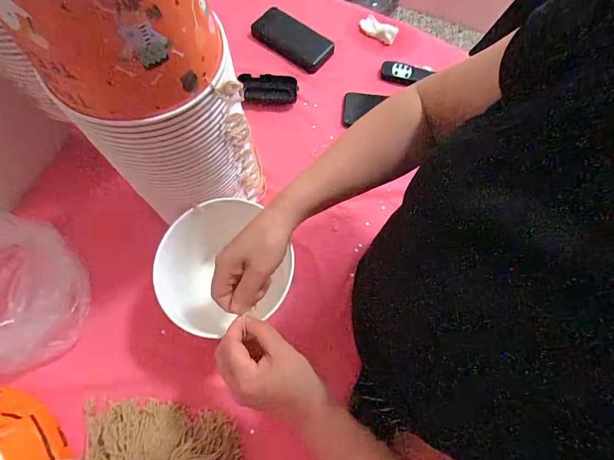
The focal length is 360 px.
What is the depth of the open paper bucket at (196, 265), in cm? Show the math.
Edge pixels: (152, 264), (294, 264)
Real span ≈ 19.3 cm
Span in pixels = 294 - 152 = 142 px
Distance = focal length × real span / span in pixels = 360 × 19.3 / 142 = 48.9 cm
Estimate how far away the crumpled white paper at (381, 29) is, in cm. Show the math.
Edge pixels: (360, 20), (395, 38)
Real span ≈ 7.9 cm
Span in pixels = √((395 - 360)² + (38 - 20)²) = 39 px
Distance = focal length × real span / span in pixels = 360 × 7.9 / 39 = 72.9 cm
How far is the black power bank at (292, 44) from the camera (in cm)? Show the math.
Edge pixels: (258, 18), (326, 61)
Real span ≈ 15.4 cm
Span in pixels = √((326 - 258)² + (61 - 18)²) = 80 px
Distance = focal length × real span / span in pixels = 360 × 15.4 / 80 = 69.3 cm
